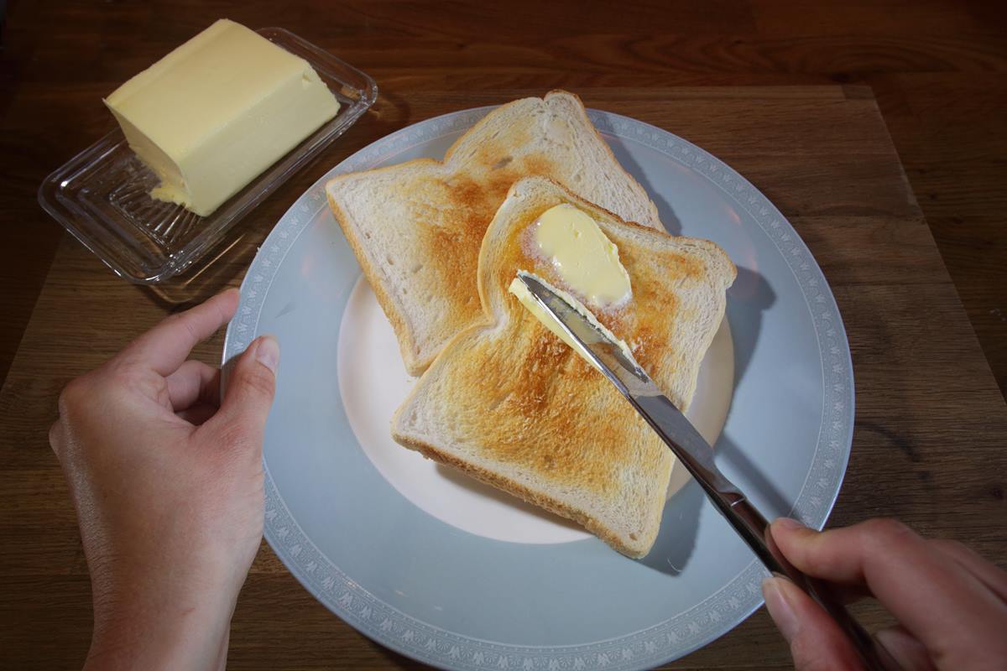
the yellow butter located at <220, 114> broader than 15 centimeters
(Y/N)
N.

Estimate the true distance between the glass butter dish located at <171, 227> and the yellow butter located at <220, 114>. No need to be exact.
6 centimeters.

